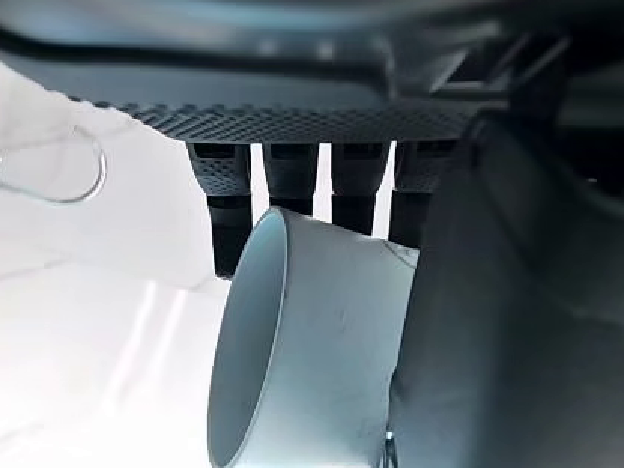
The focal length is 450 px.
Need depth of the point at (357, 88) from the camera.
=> Approx. 0.057 meters.
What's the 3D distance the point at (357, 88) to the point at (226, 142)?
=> Approx. 0.048 meters.
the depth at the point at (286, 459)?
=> Approx. 0.097 meters.
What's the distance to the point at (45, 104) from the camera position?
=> Approx. 1.296 meters.
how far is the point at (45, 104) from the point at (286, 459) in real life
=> Approx. 1.476 meters.
